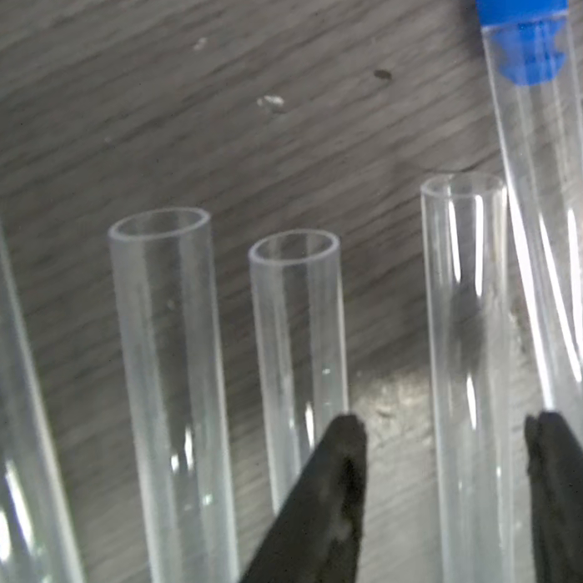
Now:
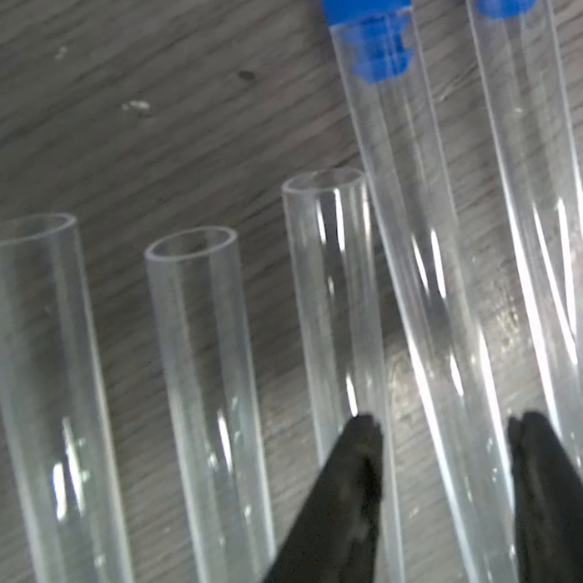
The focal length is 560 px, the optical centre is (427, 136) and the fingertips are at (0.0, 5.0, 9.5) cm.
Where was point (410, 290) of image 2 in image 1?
[540, 296]
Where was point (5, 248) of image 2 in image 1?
[141, 241]
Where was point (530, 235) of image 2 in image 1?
out of view
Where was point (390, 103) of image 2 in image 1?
[534, 106]
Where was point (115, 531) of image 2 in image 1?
[226, 531]
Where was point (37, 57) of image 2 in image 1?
[176, 47]
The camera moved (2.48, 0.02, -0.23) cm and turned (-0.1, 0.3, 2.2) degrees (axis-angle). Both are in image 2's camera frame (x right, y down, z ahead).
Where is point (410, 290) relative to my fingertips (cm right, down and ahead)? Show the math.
Match in image 1: (540, 296)
Lens distortion: small
Corrected for the turn = (540, 296) rotated by (0.1, -0.3, -2.2) degrees = (543, 290)
Disparity in x = 543 - 410 = 133 px
Pixels from centre = 543 - 427 = 116 px
Depth = (focal length · move right - pixels from centre · move ahead) / disparity = (560 · 2.48 - 116 · (-0.23)) / 133 = (1388.8 - (-26.68)) / 133 = 1415.48 / 133 = 10.6 cm
Right of the camera = (x - centre x) · depth / focal length = (410 - 427) · 10.6 / 560 = -0.3 cm
Down from the camera = (y - centre y) · depth / focal length = (290 - 136) · 10.6 / 560 = 2.9 cm
Offset = (right, down, depth) - fingertips = (-0.3, 2.9, 10.6) - (0.0, 5.0, 9.5) = (-0.3, -2.1, 1.1) cm
Is that point where the fingertips would close? no
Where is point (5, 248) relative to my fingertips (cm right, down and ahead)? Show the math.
Match in image 1: (141, 241)
Lens distortion: small
Corrected for the turn = (141, 241) rotated by (0.1, -0.3, -2.2) degrees = (142, 251)
Disparity in x = 142 - 5 = 137 px
Pixels from centre = 142 - 427 = -285 px
Depth = (focal length · move right - pixels from centre · move ahead) / disparity = (560 · 2.48 - (-285) · (-0.23)) / 137 = (1388.8 - 65.55) / 137 = 1323.25 / 137 = 9.7 cm
Right of the camera = (x - centre x) · depth / focal length = (5 - 427) · 9.7 / 560 = -7.3 cm
Down from the camera = (y - centre y) · depth / focal length = (248 - 136) · 9.7 / 560 = 1.9 cm
Offset = (right, down, depth) - fingertips = (-7.3, 1.9, 9.7) - (0.0, 5.0, 9.5) = (-7.3, -3.1, 0.2) cm
Is that point where the fingertips would close? no
